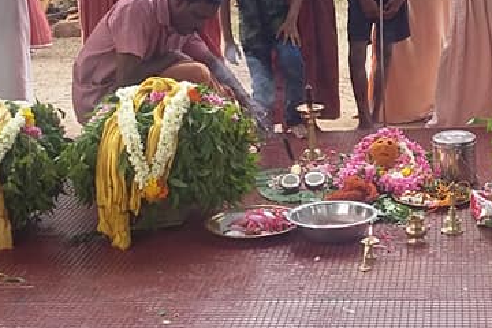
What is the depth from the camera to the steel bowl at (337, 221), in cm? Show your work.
Edges: (288, 219), (376, 219)
True size across the line of sight ≈ 34.0 cm
Size in pixels = 376 − 288 = 88 px
Focal length ≈ 1050 px
Distance from the camera = focal length × true size / size in pixels = 1050 × 34.0 / 88 = 405.7 cm
